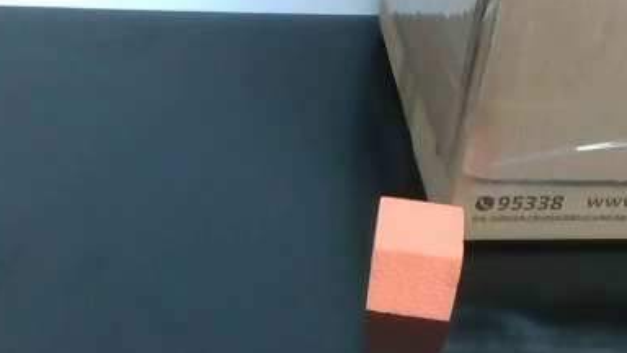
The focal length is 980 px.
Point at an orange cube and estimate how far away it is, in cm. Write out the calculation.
Pixel: (420, 237)
Edges: (369, 280), (456, 292)
Size in pixels = √((456 − 369)² + (292 − 280)²) = 88 px
True size ≈ 3.7 cm
Depth = focal length × true size / size in pixels = 980 × 3.7 / 88 = 41.2 cm
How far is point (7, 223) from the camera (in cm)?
47.1
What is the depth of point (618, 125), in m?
0.417
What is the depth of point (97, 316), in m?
0.424
